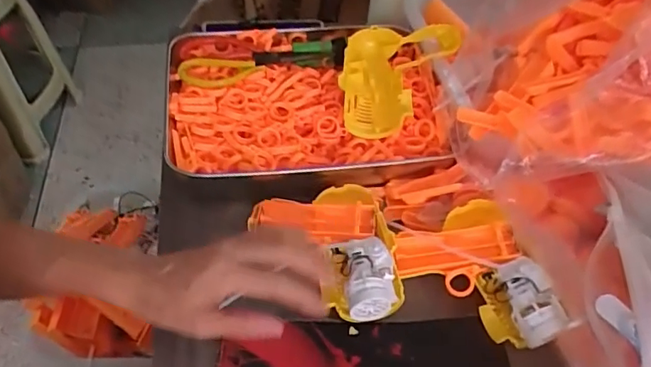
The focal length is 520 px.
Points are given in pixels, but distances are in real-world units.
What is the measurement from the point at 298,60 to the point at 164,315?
337 mm

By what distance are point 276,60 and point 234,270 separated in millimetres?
302

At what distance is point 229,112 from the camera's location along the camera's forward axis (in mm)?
544

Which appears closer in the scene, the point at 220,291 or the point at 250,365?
the point at 220,291

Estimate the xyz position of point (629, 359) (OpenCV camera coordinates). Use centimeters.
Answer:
(21.9, 12.7, 37.4)

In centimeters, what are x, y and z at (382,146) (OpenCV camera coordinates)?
(5.7, -3.8, 52.6)

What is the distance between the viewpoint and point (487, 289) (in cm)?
44.7

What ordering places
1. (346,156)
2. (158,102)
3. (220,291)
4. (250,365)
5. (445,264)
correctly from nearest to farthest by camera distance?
(220,291) → (250,365) → (445,264) → (346,156) → (158,102)

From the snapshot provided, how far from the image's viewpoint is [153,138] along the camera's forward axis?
1642mm

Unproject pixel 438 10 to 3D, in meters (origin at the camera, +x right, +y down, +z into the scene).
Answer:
(0.146, -0.222, 0.665)

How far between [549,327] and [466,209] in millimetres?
129

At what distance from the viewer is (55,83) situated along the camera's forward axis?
5.596 feet

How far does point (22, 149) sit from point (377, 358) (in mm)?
1434

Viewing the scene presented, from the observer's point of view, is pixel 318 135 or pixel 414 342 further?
pixel 318 135

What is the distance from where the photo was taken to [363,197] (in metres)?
0.49

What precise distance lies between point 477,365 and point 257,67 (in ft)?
1.23

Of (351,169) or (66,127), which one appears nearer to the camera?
(351,169)

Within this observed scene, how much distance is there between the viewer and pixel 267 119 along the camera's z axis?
542 millimetres

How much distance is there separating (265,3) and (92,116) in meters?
1.04

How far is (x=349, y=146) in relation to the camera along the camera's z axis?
53.1 cm

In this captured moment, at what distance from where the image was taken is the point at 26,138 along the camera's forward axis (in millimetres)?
1500

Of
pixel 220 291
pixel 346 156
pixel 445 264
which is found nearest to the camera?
pixel 220 291

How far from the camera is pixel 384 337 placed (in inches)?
16.87
